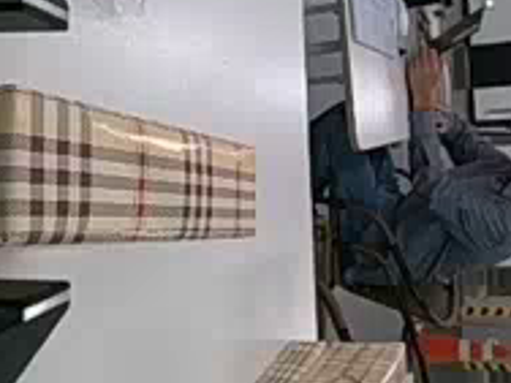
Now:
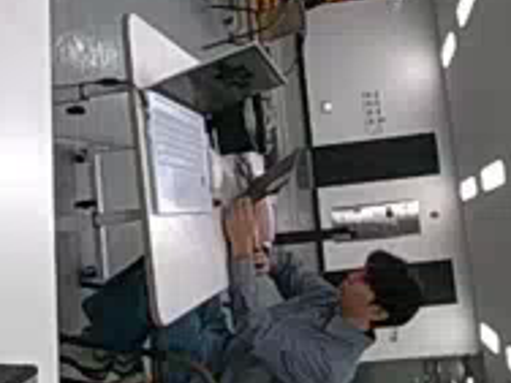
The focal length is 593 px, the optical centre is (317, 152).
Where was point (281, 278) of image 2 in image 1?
[454, 145]
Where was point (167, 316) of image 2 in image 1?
[364, 143]
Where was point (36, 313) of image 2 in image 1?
[293, 46]
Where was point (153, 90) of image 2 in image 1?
out of view
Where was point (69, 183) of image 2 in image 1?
hidden
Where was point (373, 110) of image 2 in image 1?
out of view
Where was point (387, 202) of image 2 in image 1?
out of view
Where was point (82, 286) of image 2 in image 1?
hidden
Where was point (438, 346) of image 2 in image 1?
out of view
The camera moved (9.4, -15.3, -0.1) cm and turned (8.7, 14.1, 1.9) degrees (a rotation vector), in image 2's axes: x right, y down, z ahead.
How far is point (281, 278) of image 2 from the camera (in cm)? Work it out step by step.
In image 1: (454, 145)
Lens distortion: small
Without the rotation = (454, 145) rotated by (-8.7, -14.1, -1.9) degrees = (307, 233)
Shift in y = 233 − 278 = -45 px
Pixels from centre = 233 − 152 = 81 px
Depth = (focal length × move down − pixels from centre × move ahead) ÷ shift = (593 × (-15.3) − 81 × (-0.1)) ÷ (-45) = (-9072.9 − (-8.1)) ÷ (-45) = -9064.8 ÷ (-45) = 201.4 cm
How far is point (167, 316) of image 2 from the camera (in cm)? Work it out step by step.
In image 1: (364, 143)
Lens distortion: small
Without the rotation = (364, 143) rotated by (-8.7, -14.1, -1.9) degrees = (218, 235)
Shift in y = 235 − 316 = -81 px
Pixels from centre = 235 − 152 = 83 px
Depth = (focal length × move down − pixels from centre × move ahead) ÷ shift = (593 × (-15.3) − 83 × (-0.1)) ÷ (-81) = (-9072.9 − (-8.3)) ÷ (-81) = -9064.6 ÷ (-81) = 111.9 cm
